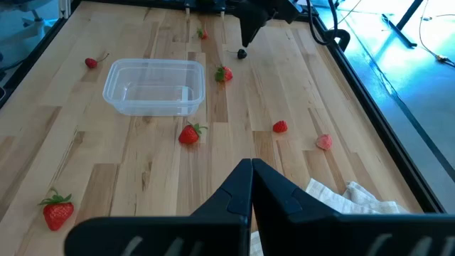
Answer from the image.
The estimated width of the tupperware at (153, 87) is one hundred eighty millimetres.
The depth at the crumpled white checked cloth at (348, 199) is three hundred seventy-nine millimetres.
